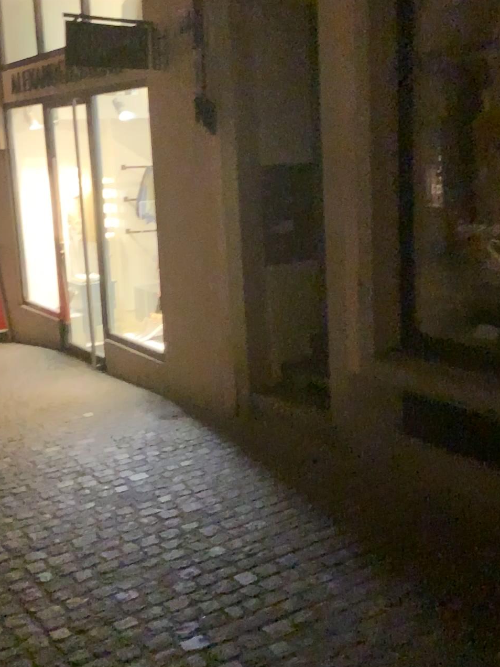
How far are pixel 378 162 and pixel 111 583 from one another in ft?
7.86

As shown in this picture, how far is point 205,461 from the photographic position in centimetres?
494

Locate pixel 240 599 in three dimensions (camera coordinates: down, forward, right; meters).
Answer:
(1.03, 3.29, -0.03)

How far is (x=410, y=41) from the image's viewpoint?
4241 mm

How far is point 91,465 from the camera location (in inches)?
198

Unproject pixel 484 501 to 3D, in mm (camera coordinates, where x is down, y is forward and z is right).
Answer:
(789, 3923, 1105)

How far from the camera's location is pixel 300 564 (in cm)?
355

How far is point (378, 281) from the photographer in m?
4.43

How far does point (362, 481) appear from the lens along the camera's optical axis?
4407 mm

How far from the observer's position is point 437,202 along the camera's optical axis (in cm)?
454

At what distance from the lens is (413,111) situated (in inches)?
176

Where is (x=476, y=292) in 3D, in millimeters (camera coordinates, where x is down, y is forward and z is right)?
(-217, 4414, 1213)

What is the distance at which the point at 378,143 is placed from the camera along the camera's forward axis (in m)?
4.25
